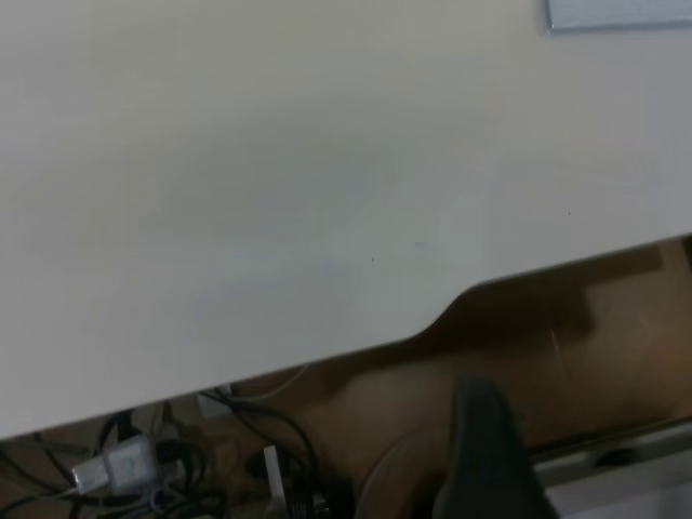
<question>How far would I have to move to get from the spot at (394, 377) to the spot at (112, 88) in a straight line? Report lengths in feet. Tell me briefly.</question>
<answer>Somewhere around 3.1 feet.</answer>
<question>Is the spot at (112, 88) less than 0.77 feet away from where the picture was taken?</question>
<answer>No.</answer>
<question>Taking depth into account, what's the distance between the spot at (235, 416) and the spot at (290, 494)? Report lengths in feet. Tell me briefly.</question>
<answer>Approximately 0.6 feet.</answer>
